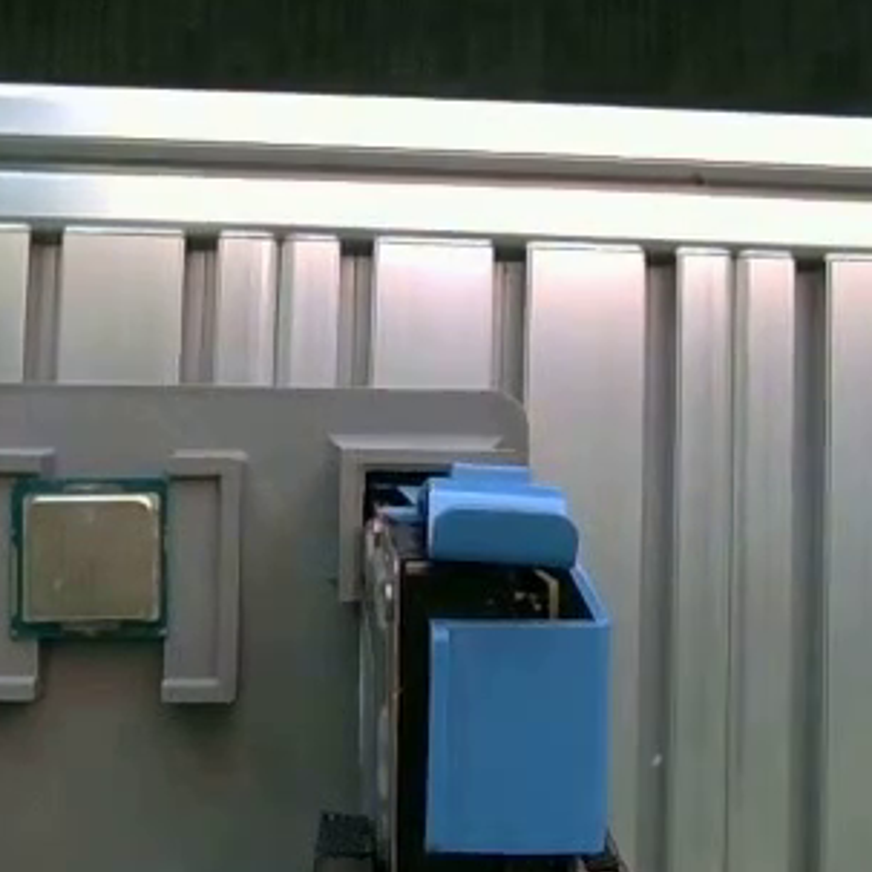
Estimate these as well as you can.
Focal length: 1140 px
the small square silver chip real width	32mm.
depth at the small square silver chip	265mm.
